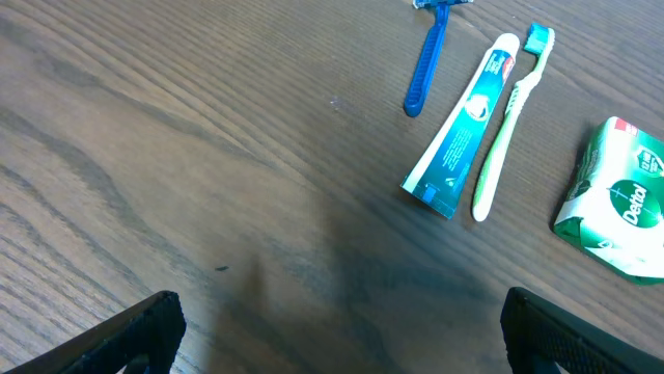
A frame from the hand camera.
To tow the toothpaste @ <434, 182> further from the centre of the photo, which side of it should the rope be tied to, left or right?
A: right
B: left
A
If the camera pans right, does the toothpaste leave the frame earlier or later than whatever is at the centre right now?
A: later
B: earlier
A
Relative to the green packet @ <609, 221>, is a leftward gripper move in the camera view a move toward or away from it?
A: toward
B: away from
B
